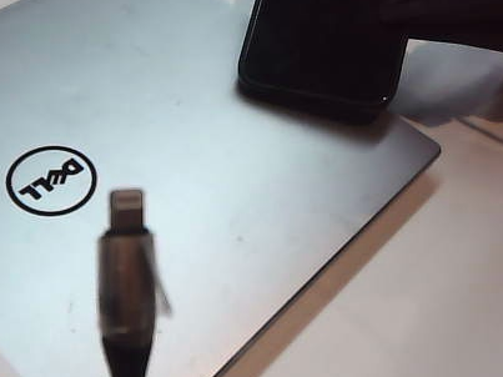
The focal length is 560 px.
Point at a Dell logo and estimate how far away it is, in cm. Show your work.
Position in the image: (51, 181)
Opposite edges: (6, 181), (95, 181)
Size in pixels = 95 − 6 = 89 px
Actual size ≈ 3.9 cm
Depth = focal length × actual size / size in pixels = 560 × 3.9 / 89 = 24.5 cm
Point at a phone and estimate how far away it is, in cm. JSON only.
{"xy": [317, 48], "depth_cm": 29.8}
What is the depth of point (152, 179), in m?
0.263
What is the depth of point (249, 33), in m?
0.304
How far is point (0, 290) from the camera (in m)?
0.225
